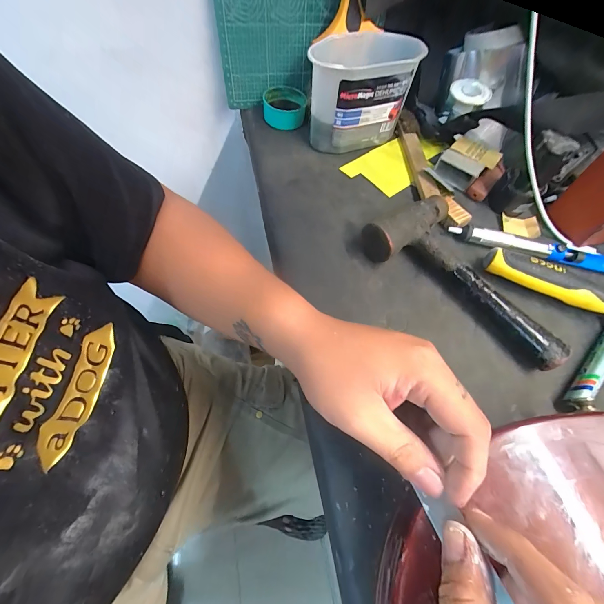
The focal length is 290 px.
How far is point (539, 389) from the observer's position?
0.848 feet

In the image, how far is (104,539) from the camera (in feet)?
0.747

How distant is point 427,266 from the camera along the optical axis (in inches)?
12.08

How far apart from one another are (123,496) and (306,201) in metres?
0.339

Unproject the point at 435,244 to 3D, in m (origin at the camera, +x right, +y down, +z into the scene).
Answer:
(0.137, -0.059, 0.298)

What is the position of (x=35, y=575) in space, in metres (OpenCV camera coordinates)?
(-0.173, 0.178, 0.188)

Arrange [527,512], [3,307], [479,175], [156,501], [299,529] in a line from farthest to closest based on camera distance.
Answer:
[299,529], [479,175], [156,501], [527,512], [3,307]

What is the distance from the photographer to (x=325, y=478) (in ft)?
0.758

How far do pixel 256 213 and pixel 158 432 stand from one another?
1.517 feet

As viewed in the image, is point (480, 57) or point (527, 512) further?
point (480, 57)

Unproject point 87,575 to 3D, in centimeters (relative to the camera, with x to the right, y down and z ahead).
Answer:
(-16.2, 20.6, 21.9)

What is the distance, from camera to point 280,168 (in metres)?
0.372

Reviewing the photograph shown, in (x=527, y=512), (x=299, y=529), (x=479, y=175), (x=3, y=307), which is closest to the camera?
(x=3, y=307)

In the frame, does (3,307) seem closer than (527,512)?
Yes

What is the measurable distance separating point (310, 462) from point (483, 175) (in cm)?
43.9

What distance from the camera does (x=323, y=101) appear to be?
33.7 centimetres

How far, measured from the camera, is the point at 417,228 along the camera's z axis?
301 mm

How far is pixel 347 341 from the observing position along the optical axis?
187 mm

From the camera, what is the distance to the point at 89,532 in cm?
21.8

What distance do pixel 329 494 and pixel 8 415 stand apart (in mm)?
210

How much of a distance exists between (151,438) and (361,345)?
21.6 centimetres

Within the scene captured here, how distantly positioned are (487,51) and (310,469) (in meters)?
0.594

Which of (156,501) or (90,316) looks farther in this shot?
(156,501)
